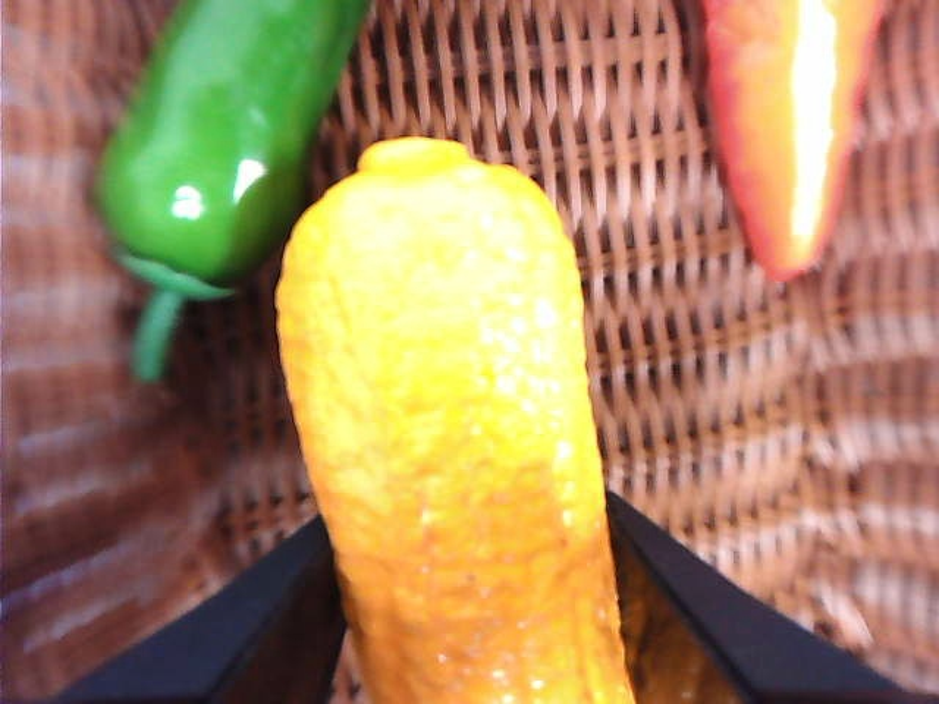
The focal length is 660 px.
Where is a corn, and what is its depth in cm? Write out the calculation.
Location: (440, 411)
Endpoints: (303, 448), (591, 411)
Size in the image = √((591 - 303)² + (448 - 411)²) = 290 px
Real size ≈ 4.1 cm
Depth = focal length × real size / size in the image = 660 × 4.1 / 290 = 9.3 cm
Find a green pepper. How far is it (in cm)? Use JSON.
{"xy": [222, 132], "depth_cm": 11.0}
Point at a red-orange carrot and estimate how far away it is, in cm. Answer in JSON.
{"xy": [787, 118], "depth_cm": 12.4}
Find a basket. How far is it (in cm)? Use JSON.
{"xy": [660, 367], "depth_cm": 14.7}
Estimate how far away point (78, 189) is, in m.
0.115
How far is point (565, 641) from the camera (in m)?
0.092
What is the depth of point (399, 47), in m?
0.139
